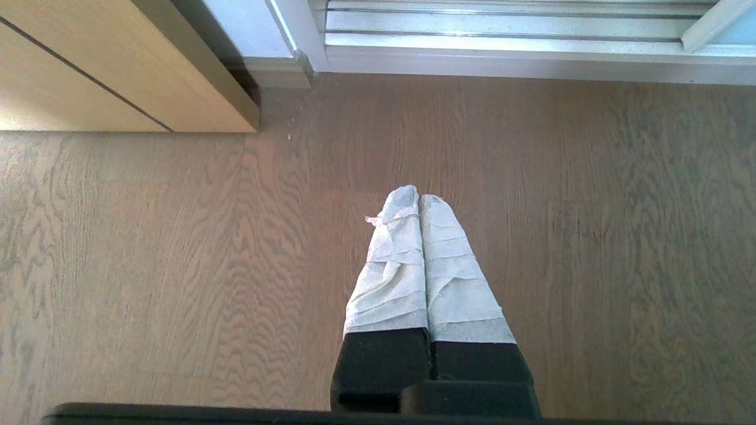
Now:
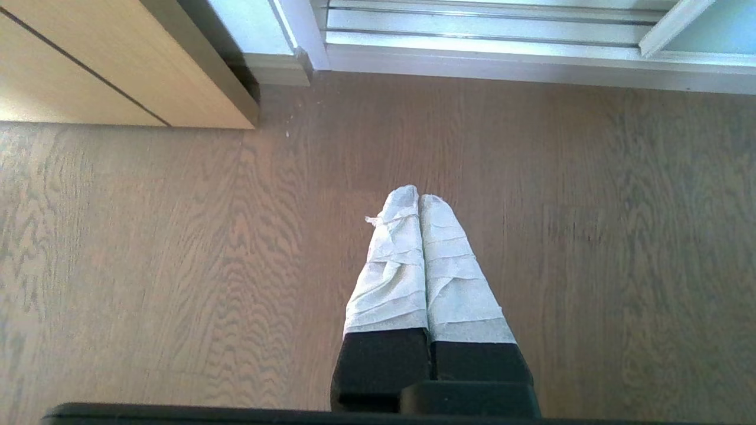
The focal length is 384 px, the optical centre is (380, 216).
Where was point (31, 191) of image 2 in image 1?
[38, 199]
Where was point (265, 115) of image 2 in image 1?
[266, 119]
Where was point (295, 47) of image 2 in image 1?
[294, 50]
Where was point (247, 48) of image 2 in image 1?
[246, 52]
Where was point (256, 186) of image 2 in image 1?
[258, 189]
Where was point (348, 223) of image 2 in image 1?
[352, 224]
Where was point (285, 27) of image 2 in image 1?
[284, 30]
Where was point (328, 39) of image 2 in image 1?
[328, 41]
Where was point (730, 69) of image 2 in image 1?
[734, 60]
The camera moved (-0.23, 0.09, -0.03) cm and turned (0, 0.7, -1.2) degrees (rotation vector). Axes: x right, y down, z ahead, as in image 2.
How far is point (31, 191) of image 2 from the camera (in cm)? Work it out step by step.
In image 1: (38, 199)
Lens distortion: small
Corrected for the turn = (38, 199) rotated by (0, -0.7, 1.2) degrees = (30, 192)
Shift in x = 30 - 31 = -1 px, too small to triangulate
Depth ≈ 66.2 cm
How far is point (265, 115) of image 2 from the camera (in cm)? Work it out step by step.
In image 1: (266, 119)
Lens distortion: small
Corrected for the turn = (266, 119) rotated by (0, -0.7, 1.2) degrees = (263, 116)
Shift in x = 263 - 265 = -2 px, too small to triangulate
Depth ≈ 67.4 cm
